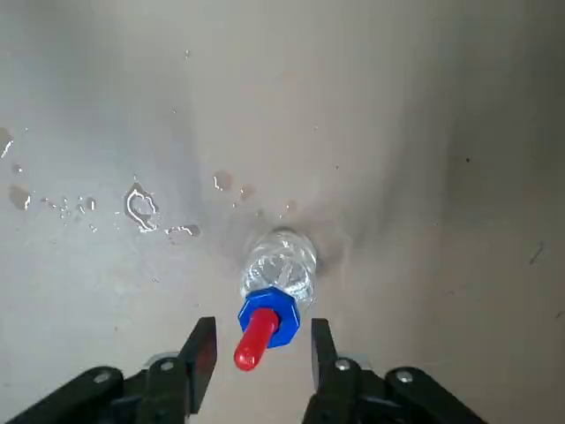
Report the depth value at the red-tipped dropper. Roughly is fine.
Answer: 178 mm
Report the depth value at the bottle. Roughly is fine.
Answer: 228 mm
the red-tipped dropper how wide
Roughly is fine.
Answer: 13 mm
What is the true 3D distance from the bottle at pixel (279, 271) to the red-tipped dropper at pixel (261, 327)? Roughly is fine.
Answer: 54 mm
